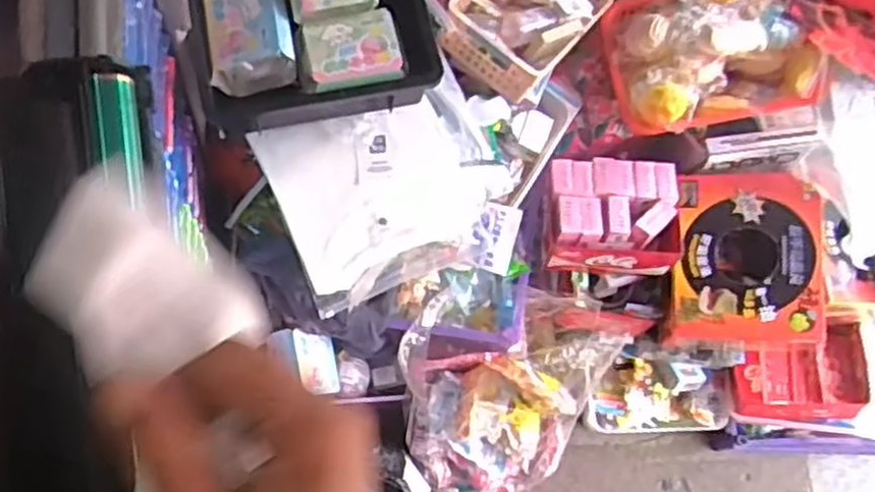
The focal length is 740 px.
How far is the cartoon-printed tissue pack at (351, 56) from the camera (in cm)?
91.0
